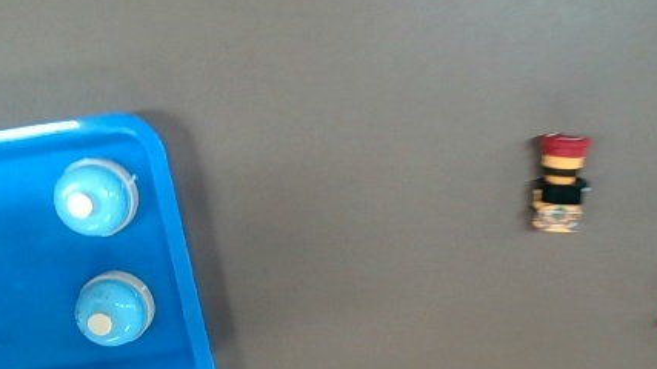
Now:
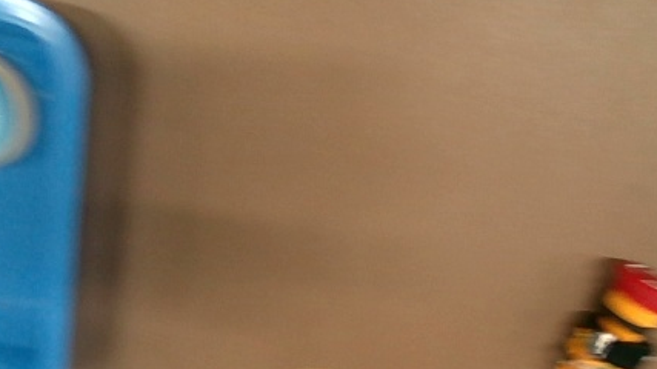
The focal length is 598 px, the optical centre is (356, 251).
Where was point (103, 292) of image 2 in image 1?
[217, 290]
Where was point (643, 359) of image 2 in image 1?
[583, 191]
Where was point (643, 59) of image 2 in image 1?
[498, 3]
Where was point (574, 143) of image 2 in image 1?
[479, 72]
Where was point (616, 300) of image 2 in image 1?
[550, 160]
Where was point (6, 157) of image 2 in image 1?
[127, 221]
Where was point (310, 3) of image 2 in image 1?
[281, 53]
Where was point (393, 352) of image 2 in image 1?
[420, 257]
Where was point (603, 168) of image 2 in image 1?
[504, 80]
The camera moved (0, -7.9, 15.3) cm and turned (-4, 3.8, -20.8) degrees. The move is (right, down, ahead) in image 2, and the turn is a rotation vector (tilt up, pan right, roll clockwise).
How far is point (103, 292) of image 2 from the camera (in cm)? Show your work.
Match in image 1: (217, 290)
Lens distortion: small
Without the rotation = (217, 290) rotated by (4, -3.8, 20.8) degrees = (178, 189)
Parallax in y = 189 − 292 = -103 px
Pixels from centre = 189 − 251 = -62 px
Depth = (focal length × move down − pixels from centre × move ahead) / parallax = (598 × (-7.9) − (-62) × 15.3) / (-103) = (-4724.2 − (-948.6)) / (-103) = -3775.6 / (-103) = 36.7 cm
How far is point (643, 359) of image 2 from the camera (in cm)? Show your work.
Match in image 1: (583, 191)
Lens distortion: small
Without the rotation = (583, 191) rotated by (4, -3.8, 20.8) degrees = (554, 228)
Parallax in y = 228 − 359 = -131 px
Pixels from centre = 228 − 251 = -23 px
Depth = (focal length × move down − pixels from centre × move ahead) / parallax = (598 × (-7.9) − (-23) × 15.3) / (-131) = (-4724.2 − (-351.9)) / (-131) = -4372.3 / (-131) = 33.4 cm
